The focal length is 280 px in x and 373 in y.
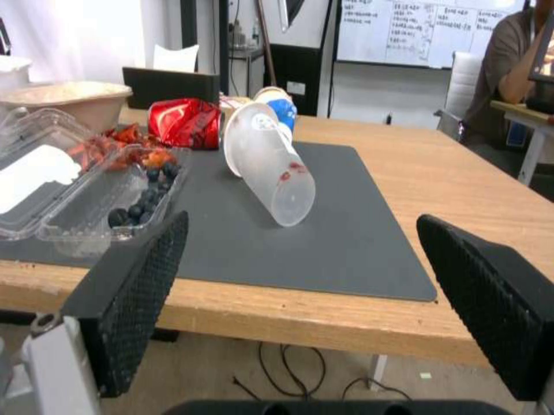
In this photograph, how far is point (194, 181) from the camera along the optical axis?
1.327 feet

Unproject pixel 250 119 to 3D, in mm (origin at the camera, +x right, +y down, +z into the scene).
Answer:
(-36, -89, 372)

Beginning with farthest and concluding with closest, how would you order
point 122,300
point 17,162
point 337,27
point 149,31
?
point 337,27, point 149,31, point 17,162, point 122,300

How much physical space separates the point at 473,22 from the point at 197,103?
2.641 metres

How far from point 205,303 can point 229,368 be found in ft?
3.044

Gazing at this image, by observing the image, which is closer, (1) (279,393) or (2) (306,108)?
(1) (279,393)

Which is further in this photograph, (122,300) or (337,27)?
(337,27)

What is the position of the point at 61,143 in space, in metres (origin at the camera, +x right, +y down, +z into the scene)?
(-0.283, -0.065, 0.363)

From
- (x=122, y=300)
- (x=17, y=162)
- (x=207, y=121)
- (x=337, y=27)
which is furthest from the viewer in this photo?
(x=337, y=27)

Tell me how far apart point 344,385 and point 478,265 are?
42.87 inches

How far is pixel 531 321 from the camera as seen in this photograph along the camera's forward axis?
0.227 feet

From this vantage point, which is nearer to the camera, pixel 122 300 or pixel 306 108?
pixel 122 300

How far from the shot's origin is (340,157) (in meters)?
0.538

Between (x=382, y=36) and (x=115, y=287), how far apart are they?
8.744 ft

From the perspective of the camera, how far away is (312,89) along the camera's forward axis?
8.831 ft

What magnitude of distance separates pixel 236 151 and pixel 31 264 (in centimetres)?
23.0

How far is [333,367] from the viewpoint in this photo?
109.9 centimetres

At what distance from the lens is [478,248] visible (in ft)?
0.289

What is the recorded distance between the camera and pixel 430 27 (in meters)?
2.280

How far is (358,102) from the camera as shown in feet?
9.105

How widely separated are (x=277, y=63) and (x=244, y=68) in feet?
3.288

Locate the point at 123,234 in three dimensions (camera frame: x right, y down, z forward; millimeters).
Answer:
(-134, 17, 243)

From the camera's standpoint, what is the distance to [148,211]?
30.0 cm
